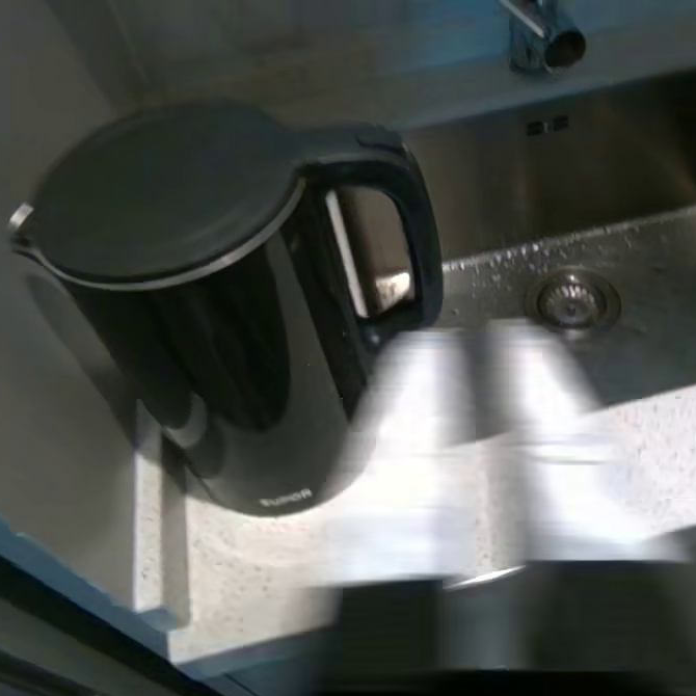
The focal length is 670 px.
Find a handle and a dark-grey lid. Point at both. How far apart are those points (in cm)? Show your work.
Handle: pixel (355, 157), depth ≈ 32.8 cm
Dark-grey lid: pixel (166, 190), depth ≈ 31.0 cm
Difference in the image plane ≈ 8.9 cm
Depth difference = 32.8 - 31.0 = 1.8 cm
Distance = √(difference in the image plane² + depth difference²) = √(8.9² + 1.8²) = 9.1 cm
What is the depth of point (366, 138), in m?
0.332
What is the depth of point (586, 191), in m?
0.836
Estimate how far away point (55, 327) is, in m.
0.365
